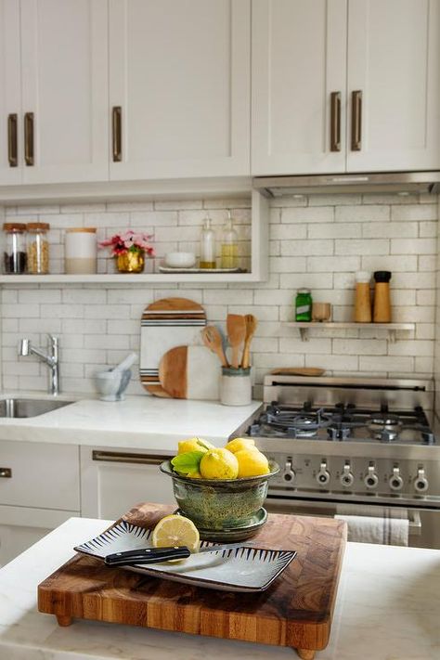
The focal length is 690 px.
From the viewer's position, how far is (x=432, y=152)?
254 centimetres

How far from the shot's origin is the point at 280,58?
266cm

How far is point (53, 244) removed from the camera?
3.40 m

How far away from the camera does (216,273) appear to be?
9.73 feet

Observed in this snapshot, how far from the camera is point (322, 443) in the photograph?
7.91 ft

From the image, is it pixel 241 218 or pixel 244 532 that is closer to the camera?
pixel 244 532

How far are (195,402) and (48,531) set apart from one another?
33.6 inches

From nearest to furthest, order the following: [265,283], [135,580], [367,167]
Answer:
[135,580]
[367,167]
[265,283]

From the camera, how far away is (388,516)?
2.31 m

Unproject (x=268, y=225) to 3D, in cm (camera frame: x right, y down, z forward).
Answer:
(22, -47, 312)

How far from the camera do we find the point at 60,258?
134 inches

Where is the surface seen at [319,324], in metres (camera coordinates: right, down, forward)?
(0.43, -0.02, 3.00)

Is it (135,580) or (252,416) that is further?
(252,416)

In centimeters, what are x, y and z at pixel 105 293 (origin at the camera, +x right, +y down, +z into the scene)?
(-55, -17, 334)

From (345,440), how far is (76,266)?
4.98 ft

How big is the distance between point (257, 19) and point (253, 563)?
2181 mm

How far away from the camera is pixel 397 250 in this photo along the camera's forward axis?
118 inches

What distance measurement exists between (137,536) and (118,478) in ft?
4.19

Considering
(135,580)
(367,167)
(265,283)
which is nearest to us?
(135,580)

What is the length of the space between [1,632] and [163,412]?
1814 mm

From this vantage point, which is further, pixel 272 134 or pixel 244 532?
pixel 272 134

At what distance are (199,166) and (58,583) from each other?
1981 millimetres

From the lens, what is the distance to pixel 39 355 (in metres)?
3.30
